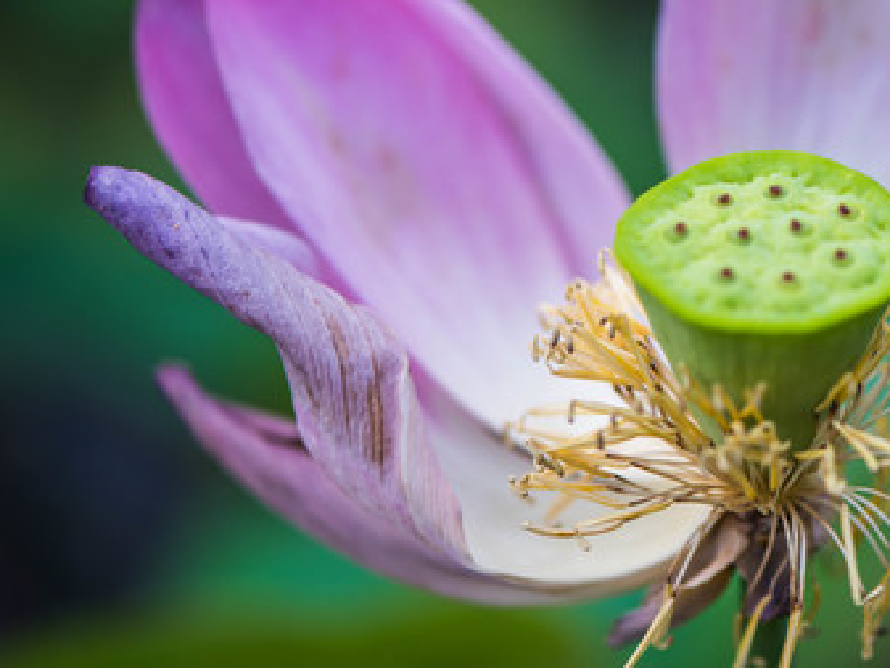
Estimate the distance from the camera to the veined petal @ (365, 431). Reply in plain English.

From where the picture was taken, the veined petal @ (365, 431) is about 24.1 centimetres away.

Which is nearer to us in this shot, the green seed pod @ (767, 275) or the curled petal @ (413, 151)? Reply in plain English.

Checking the green seed pod @ (767, 275) against the curled petal @ (413, 151), the one with less depth is the green seed pod.

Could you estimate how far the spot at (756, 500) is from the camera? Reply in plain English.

From the lens, the spot at (756, 500) is about 26.7 centimetres away.

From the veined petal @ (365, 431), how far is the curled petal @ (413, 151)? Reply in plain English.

The veined petal @ (365, 431) and the curled petal @ (413, 151) sit about 6.9 centimetres from each other.

